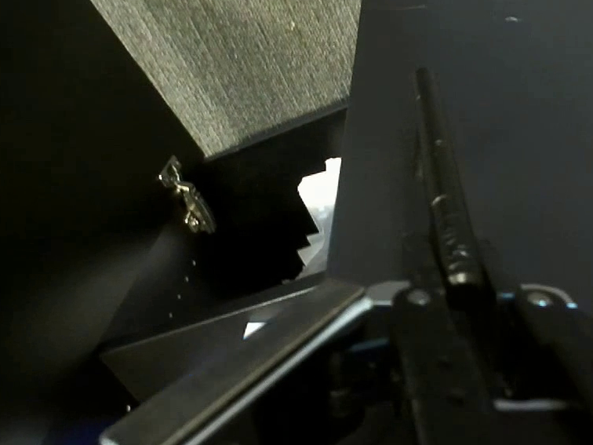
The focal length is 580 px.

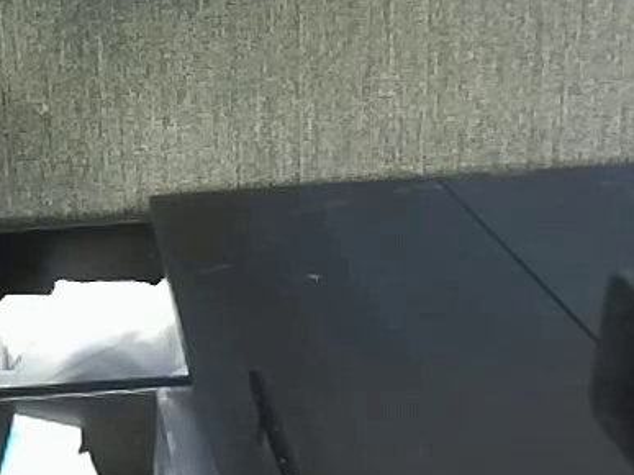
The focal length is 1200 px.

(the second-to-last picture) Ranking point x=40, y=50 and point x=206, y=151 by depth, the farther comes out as point x=206, y=151.
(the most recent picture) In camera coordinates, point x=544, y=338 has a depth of 1037 millimetres.
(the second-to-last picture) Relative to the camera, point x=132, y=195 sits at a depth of 724 millimetres.
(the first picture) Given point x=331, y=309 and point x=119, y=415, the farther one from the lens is point x=119, y=415.
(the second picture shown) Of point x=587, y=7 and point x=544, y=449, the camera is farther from point x=587, y=7.
